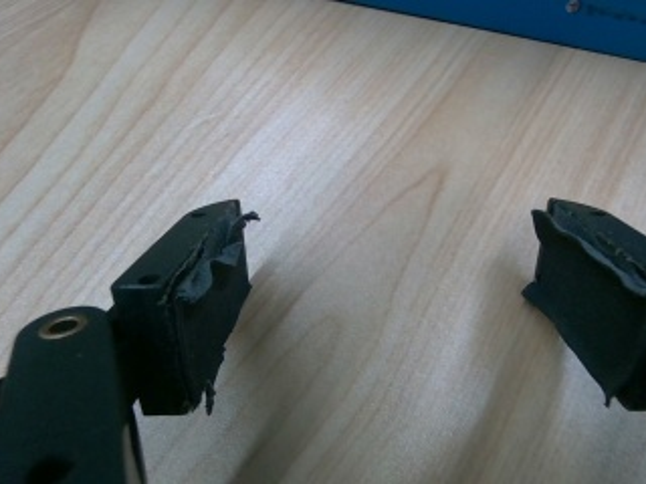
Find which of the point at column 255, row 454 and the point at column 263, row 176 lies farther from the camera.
The point at column 263, row 176
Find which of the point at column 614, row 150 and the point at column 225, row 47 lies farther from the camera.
The point at column 225, row 47
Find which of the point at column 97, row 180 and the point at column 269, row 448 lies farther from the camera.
The point at column 97, row 180
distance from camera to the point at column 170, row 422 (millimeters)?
Around 94 mm
